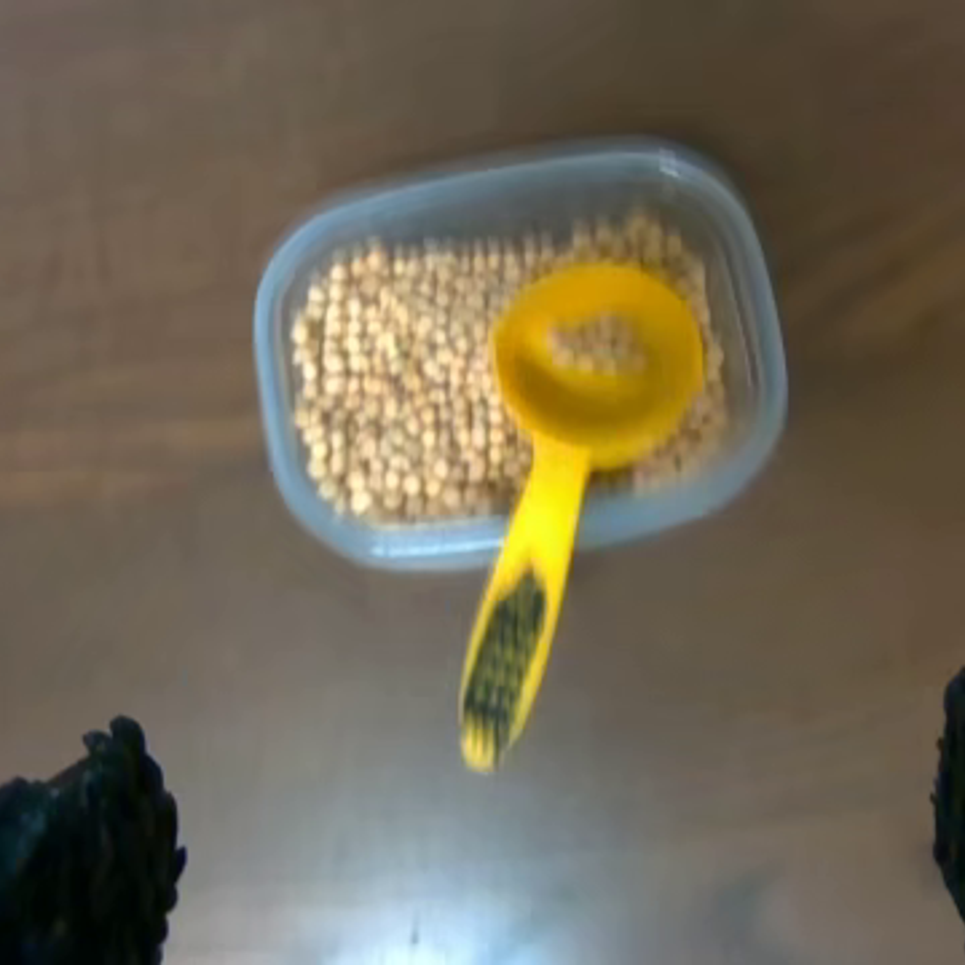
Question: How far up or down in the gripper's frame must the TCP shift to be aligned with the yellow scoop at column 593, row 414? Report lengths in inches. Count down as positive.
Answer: 1.0

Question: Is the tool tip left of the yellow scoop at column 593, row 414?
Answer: yes

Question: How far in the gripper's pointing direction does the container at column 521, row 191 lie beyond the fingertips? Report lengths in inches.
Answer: 8.5

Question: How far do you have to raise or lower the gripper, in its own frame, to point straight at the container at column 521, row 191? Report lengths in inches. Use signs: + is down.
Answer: -1.5

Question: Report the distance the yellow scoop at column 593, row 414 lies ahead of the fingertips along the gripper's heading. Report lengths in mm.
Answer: 185

